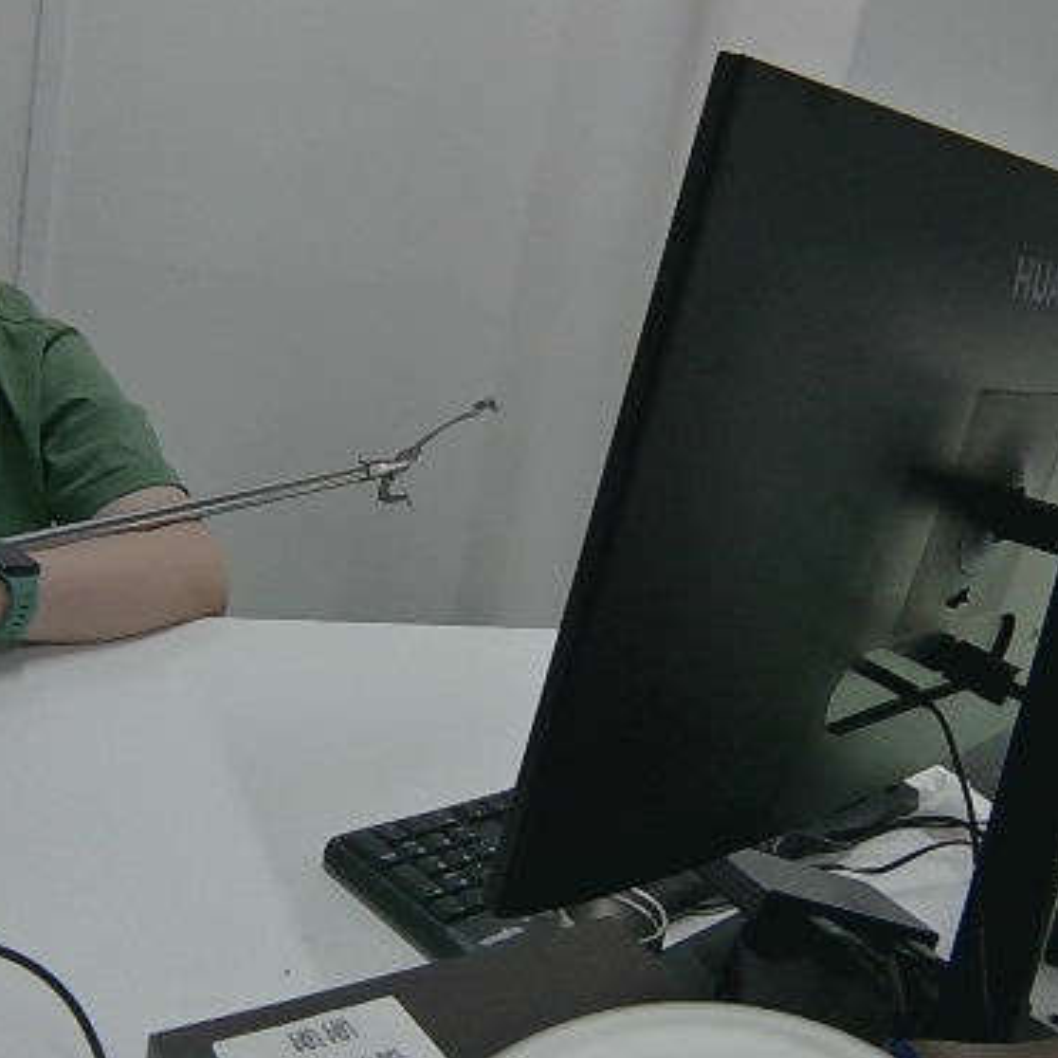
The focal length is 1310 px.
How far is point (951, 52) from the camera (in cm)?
180.0
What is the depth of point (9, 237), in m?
2.015
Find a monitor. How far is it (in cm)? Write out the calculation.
Pixel: (905, 322)
Edge pixels: (741, 846), (976, 139)
Size in pixels = √((976 - 741)² + (846 - 139)²) = 745 px
Real size ≈ 31.3 cm
Distance from the camera = focal length · real size / size in pixels = 1310 · 31.3 / 745 = 55.0 cm
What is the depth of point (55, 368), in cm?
112.9
